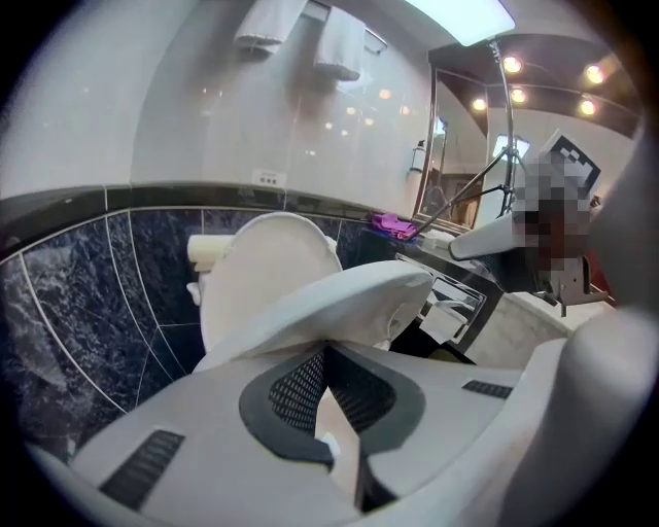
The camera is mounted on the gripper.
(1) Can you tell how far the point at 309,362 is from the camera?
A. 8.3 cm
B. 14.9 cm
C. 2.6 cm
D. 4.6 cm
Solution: A.
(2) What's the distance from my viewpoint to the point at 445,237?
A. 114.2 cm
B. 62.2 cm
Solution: B.
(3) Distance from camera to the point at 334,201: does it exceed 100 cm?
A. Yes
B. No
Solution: B.
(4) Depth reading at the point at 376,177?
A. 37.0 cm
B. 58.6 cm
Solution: B.
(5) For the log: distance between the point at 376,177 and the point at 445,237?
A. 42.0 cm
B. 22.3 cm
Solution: A.
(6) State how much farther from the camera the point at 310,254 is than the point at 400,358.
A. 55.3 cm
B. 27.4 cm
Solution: B.
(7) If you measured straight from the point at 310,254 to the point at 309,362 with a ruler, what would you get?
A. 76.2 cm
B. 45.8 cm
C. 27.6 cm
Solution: C.
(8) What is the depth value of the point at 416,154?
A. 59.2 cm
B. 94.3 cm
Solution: A.
